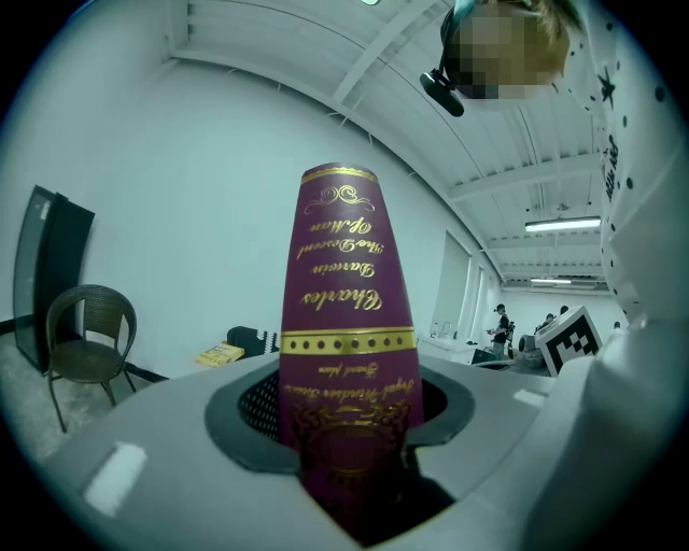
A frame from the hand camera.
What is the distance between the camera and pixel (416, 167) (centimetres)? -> Approximately 158.9 cm.
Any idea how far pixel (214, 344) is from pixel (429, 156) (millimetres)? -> About 2721 mm.
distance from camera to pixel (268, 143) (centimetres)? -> It's 99.0 cm away.
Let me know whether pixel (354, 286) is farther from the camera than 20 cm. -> no
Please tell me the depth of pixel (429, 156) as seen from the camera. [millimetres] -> Maybe 1552 mm.
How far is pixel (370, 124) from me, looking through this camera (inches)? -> Maybe 48.7 in.
